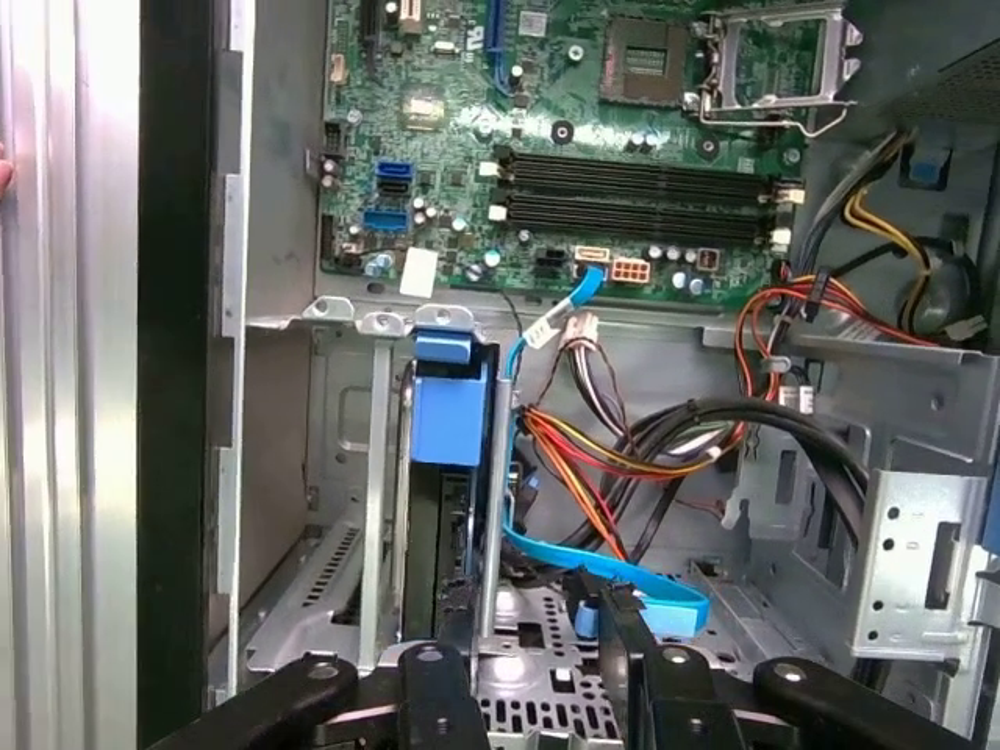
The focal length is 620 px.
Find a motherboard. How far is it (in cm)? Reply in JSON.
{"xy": [522, 141], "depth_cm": 31.5}
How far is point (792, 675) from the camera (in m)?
0.104
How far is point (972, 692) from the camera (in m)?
0.198
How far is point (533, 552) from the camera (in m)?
0.250
